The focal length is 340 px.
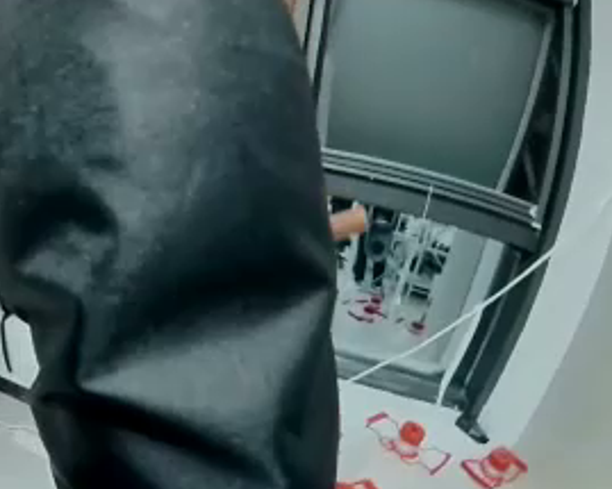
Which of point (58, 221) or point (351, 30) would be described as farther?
point (351, 30)

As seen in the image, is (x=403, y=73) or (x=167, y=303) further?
(x=403, y=73)

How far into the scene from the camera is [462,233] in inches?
63.16

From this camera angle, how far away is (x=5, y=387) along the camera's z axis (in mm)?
1015

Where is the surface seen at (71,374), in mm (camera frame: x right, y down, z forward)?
(-43, 23, 50)

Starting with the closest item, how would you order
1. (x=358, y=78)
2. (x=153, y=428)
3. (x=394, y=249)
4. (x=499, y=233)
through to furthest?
(x=153, y=428) → (x=499, y=233) → (x=358, y=78) → (x=394, y=249)

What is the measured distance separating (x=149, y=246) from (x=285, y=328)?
0.03 metres

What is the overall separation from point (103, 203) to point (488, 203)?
1.25 metres

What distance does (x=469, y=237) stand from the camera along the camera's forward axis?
1603 mm

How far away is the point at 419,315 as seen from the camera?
1841mm

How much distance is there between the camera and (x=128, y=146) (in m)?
0.06

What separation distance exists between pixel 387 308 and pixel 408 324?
0.451 ft

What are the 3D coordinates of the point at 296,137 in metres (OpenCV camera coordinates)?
(-0.001, -0.022, 0.073)

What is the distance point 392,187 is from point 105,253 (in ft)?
3.77

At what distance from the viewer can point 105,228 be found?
0.06 meters

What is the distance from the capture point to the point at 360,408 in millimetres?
1089

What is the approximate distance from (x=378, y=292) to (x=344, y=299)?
183 mm

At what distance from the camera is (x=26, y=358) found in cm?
98.3

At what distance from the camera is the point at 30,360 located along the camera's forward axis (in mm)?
984

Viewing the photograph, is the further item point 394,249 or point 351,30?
point 394,249

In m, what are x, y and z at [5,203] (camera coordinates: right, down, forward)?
(-0.062, -0.012, 0.056)

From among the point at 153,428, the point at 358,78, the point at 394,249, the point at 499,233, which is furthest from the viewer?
the point at 394,249

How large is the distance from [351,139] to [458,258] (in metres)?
0.76
